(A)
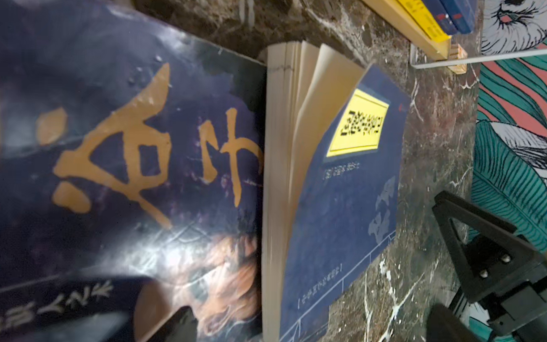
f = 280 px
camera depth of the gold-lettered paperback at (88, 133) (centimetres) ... 8.0
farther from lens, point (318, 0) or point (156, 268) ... point (318, 0)
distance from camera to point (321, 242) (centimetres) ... 14.9
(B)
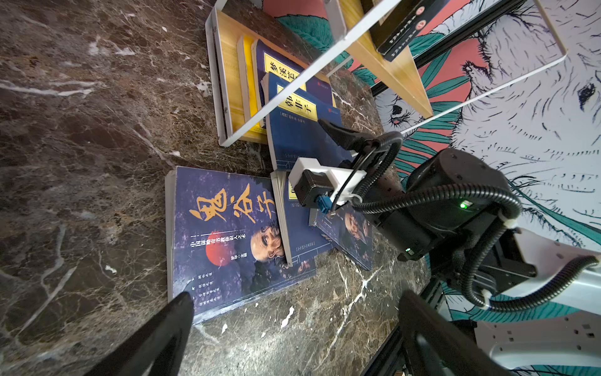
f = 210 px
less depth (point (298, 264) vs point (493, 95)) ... point (298, 264)
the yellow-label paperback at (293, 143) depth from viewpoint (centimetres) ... 30.8
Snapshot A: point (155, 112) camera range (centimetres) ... 9.2
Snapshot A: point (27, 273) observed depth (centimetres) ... 7.8
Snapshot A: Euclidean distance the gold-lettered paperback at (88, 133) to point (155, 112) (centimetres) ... 1.8
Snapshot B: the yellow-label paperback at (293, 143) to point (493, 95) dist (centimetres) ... 74.6
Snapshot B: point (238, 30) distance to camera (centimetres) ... 33.8
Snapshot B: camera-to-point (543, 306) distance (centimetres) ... 59.2
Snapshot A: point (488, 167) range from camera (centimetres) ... 60.9
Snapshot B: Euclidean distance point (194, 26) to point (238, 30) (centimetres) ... 6.6
